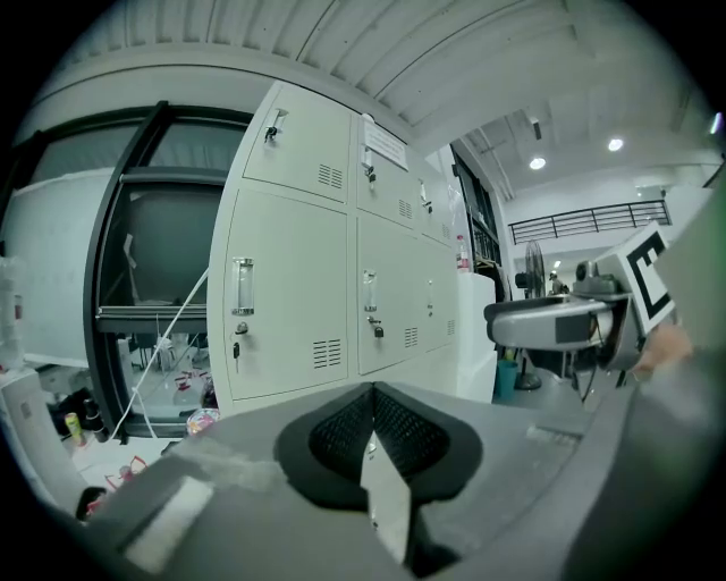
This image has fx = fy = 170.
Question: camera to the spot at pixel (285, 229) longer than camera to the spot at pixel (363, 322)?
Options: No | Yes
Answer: No

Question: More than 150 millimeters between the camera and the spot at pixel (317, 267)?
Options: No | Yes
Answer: Yes

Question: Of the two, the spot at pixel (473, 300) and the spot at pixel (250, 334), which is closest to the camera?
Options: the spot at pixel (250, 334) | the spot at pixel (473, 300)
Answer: the spot at pixel (250, 334)

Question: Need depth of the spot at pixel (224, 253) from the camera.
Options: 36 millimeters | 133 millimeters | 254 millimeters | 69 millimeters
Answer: 254 millimeters

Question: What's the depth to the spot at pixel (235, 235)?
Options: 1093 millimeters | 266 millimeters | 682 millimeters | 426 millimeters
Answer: 266 millimeters

